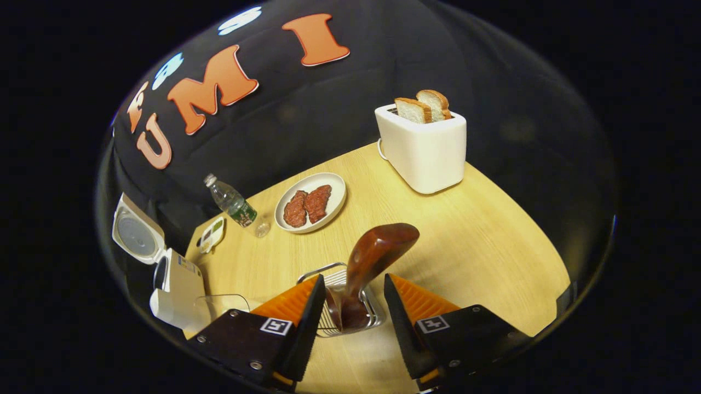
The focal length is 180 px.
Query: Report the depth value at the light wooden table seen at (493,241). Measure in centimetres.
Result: 20.7 centimetres
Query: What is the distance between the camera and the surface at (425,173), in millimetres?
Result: 279 millimetres
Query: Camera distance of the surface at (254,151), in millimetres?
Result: 543 millimetres
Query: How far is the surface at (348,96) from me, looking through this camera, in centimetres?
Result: 47.5 centimetres
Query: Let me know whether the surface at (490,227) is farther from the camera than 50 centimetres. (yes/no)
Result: no
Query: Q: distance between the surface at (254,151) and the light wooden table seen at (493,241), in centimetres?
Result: 72.2 centimetres
